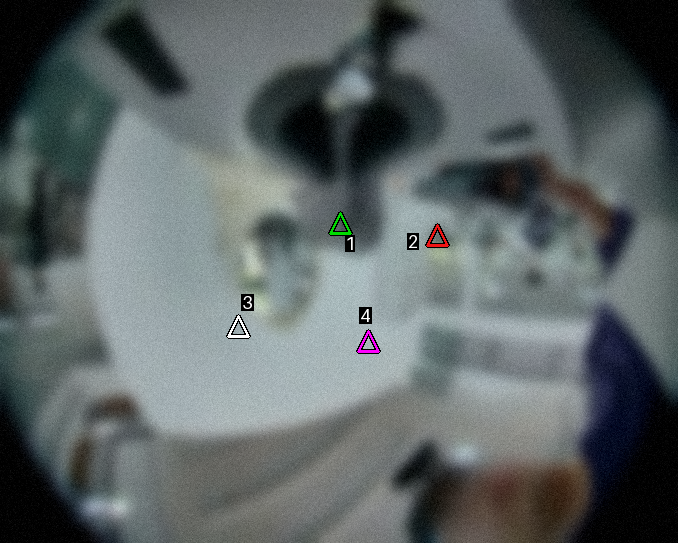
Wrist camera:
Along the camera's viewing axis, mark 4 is 1479 millimetres out.
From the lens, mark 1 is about 105 millimetres away.
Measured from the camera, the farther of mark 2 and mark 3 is mark 2.
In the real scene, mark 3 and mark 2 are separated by 2614 millimetres, point to point.
